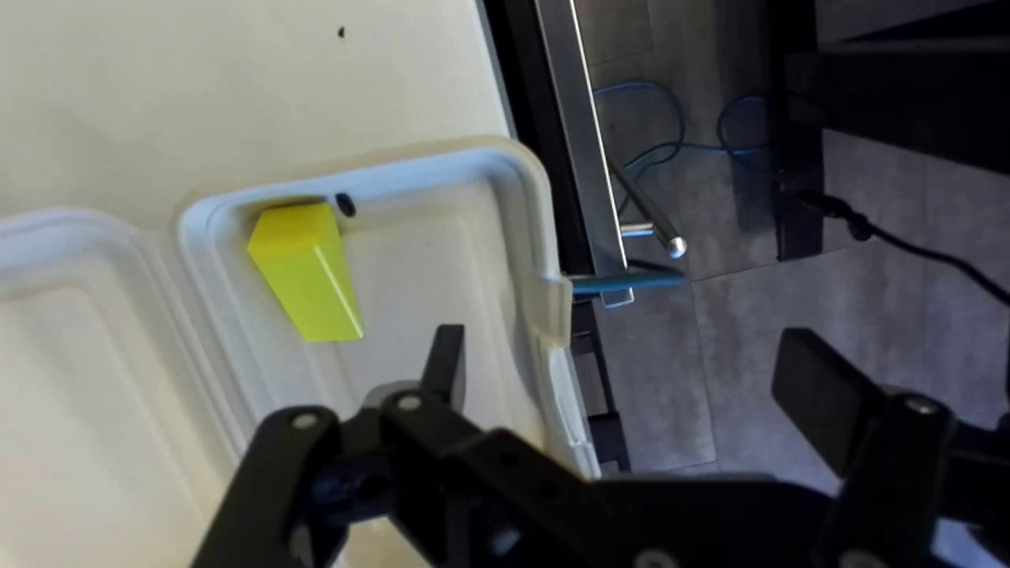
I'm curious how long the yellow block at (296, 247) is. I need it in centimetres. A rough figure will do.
6
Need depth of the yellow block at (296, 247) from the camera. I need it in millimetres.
227
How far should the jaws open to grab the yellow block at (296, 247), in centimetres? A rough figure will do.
3
